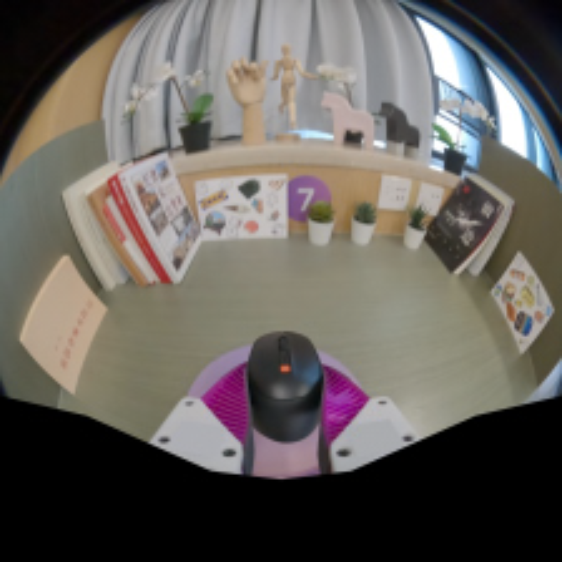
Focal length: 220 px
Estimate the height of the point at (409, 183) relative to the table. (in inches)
about 6.1 inches
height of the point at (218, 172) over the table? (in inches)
about 6.5 inches
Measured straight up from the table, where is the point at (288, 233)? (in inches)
about 0.0 inches
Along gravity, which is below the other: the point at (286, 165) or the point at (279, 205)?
the point at (279, 205)
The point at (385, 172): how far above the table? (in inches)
about 6.8 inches
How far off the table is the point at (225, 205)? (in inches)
about 3.4 inches
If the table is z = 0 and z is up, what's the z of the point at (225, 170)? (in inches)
about 6.6 inches
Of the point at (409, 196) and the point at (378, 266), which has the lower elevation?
the point at (378, 266)
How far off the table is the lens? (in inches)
about 10.9 inches
